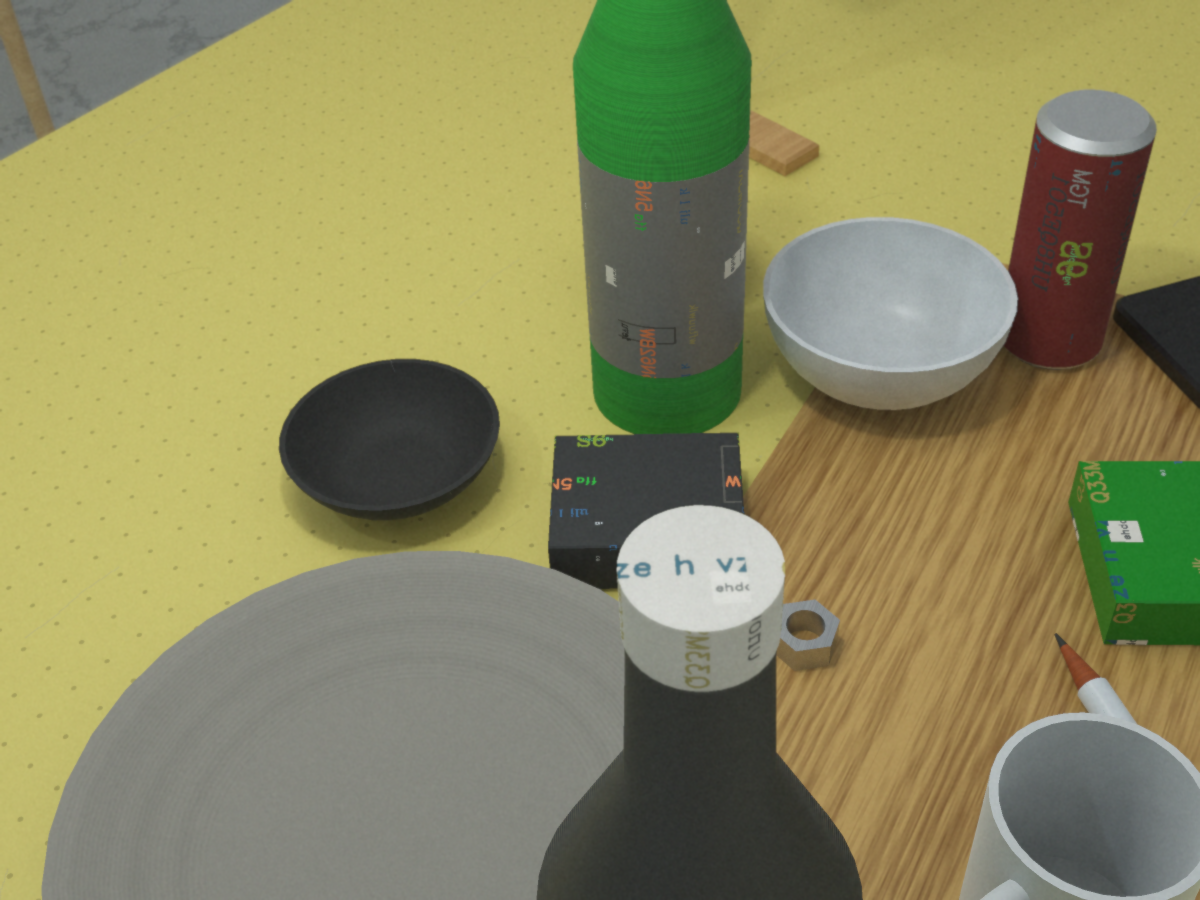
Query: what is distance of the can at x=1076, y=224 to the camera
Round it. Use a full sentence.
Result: The range from the camera to the can at x=1076, y=224 is 0.68 metres.
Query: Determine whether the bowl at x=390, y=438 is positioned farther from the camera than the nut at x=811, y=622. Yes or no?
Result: yes
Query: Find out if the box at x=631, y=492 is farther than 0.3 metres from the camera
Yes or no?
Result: yes
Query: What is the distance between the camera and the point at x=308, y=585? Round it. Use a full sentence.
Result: In this image, the depth of the point at x=308, y=585 is roughly 0.64 metres.
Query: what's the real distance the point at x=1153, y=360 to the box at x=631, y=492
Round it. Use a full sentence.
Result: The real-world distance between the point at x=1153, y=360 and the box at x=631, y=492 is approximately 0.29 metres.
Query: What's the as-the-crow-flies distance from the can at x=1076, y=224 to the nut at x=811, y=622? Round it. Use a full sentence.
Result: The direct distance between the can at x=1076, y=224 and the nut at x=811, y=622 works out to 0.23 metres.
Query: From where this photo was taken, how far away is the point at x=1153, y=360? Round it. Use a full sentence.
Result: Relative to the camera, the point at x=1153, y=360 sits at a depth of 0.74 metres.
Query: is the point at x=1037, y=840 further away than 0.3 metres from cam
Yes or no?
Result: yes
